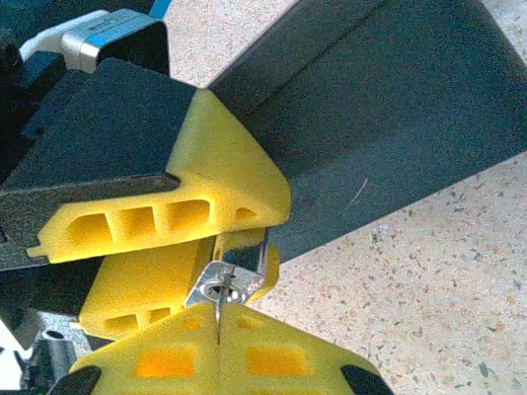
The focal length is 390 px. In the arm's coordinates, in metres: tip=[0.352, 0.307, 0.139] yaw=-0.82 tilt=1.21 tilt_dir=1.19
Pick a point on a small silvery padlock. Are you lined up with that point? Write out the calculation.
Small silvery padlock: at (228, 284)
Spot straight below the gripper: (438, 363)
Gap right in the image: about 0.000 m
Gap up in the image: about 0.010 m
Image right, in the arm's axes = (cos(yaw), sin(yaw)) = (cos(-0.82), sin(-0.82)) = (0.682, -0.731)
Image up, in the arm's axes = (-sin(yaw), cos(yaw)) = (0.731, 0.682)
Move = gap right * image right + gap up * image up = 0.000 * (0.682, -0.731) + 0.010 * (0.731, 0.682) = (0.007, 0.007) m
New position = tip + move = (0.352, 0.307) + (0.007, 0.007) = (0.359, 0.314) m
Length of the move = sqrt(0.007^2 + 0.007^2) = 0.010 m
Lined up (within 0.02 m)? 0.010 < 0.02, so yes
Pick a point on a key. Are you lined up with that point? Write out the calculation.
Key: at (219, 320)
Spot straight below the gripper: (438, 363)
Gap right in the image: about 0.010 m, ignoring height (the point only appears left of the landing spot because of the viewpoint)
Gap up in the image: about -0.002 m
Image right, in the arm's axes = (cos(yaw), sin(yaw)) = (cos(-0.82), sin(-0.82)) = (0.682, -0.731)
Image up, in the arm's axes = (-sin(yaw), cos(yaw)) = (0.731, 0.682)
Move = gap right * image right + gap up * image up = 0.010 * (0.682, -0.731) + (-0.002) * (0.731, 0.682) = (0.005, -0.009) m
New position = tip + move = (0.352, 0.307) + (0.005, -0.009) = (0.357, 0.298) m
Length of the move = sqrt(0.005^2 + (-0.009)^2) = 0.010 m
Lined up (within 0.02 m)? 0.010 < 0.02, so yes
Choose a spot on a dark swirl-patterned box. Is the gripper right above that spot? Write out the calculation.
Dark swirl-patterned box: at (391, 88)
Spot straight below the gripper: (438, 363)
Gap right in the image: about 0.048 m, ignoring height (the point only appears left of the landing spot because of the viewpoint)
Gap up in the image: about 0.058 m
Image right, in the arm's axes = (cos(yaw), sin(yaw)) = (cos(-0.82), sin(-0.82)) = (0.682, -0.731)
Image up, in the arm's axes = (-sin(yaw), cos(yaw)) = (0.731, 0.682)
Move = gap right * image right + gap up * image up = 0.048 * (0.682, -0.731) + 0.058 * (0.731, 0.682) = (0.075, 0.004) m
New position = tip + move = (0.352, 0.307) + (0.075, 0.004) = (0.427, 0.311) m
Length of the move = sqrt(0.075^2 + 0.004^2) = 0.075 m
Lined up (within 0.02 m)? 0.075 >= 0.02, so no
